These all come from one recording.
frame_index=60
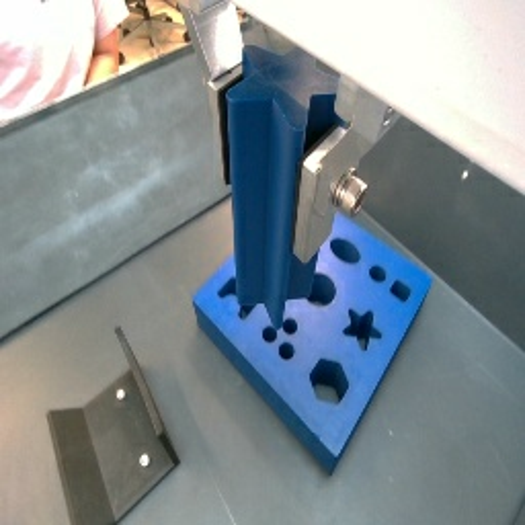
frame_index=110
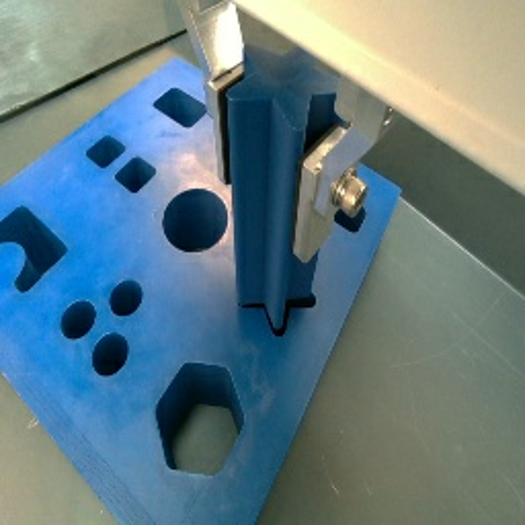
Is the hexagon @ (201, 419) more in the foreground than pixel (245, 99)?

no

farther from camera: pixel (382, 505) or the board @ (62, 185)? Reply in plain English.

Between the board @ (62, 185) and pixel (382, 505), the one that lies farther from the camera is the board @ (62, 185).

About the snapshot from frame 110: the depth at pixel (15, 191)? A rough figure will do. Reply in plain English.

Along the camera's viewing axis, pixel (15, 191) is 22 cm out.

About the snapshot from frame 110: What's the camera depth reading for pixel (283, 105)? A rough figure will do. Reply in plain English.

The range from the camera to pixel (283, 105) is 11 cm.

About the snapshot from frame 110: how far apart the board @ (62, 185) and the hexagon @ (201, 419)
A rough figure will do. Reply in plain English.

The board @ (62, 185) and the hexagon @ (201, 419) are 15 cm apart.

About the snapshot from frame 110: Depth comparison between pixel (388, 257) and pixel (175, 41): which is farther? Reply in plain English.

Between pixel (388, 257) and pixel (175, 41), the one lying at greater depth is pixel (175, 41).

